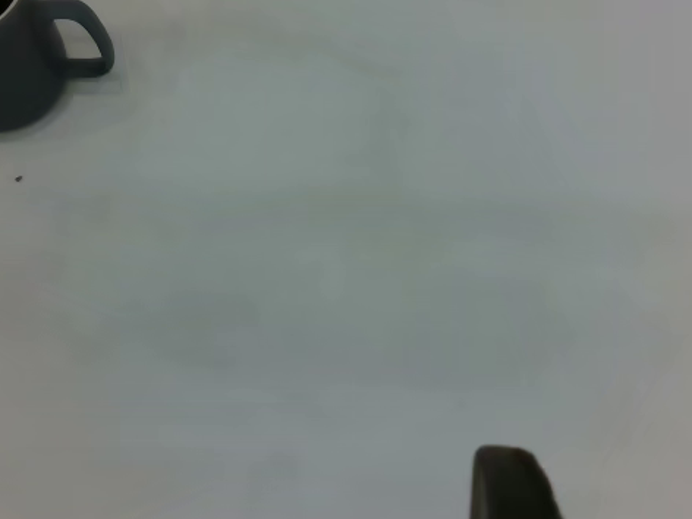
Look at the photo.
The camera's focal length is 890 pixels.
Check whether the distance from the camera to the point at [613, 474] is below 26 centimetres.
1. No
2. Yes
1
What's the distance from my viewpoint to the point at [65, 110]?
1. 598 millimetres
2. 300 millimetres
1
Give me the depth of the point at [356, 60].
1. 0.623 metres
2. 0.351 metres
1
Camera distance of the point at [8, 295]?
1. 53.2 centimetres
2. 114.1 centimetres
1
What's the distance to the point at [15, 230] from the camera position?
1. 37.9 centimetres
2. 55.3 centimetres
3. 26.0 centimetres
2
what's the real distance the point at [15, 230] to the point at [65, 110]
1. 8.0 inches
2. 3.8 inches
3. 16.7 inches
2
